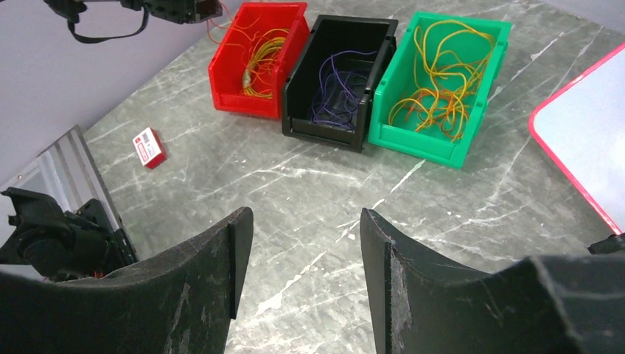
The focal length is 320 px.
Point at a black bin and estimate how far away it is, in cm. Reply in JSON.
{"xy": [350, 38], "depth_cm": 47.6}
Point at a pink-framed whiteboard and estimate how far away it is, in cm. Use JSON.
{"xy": [575, 125], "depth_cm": 35.0}
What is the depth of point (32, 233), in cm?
36.2
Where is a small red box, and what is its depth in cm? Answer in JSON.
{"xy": [146, 141], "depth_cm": 54.3}
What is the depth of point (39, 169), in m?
0.605
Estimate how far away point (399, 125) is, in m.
0.437
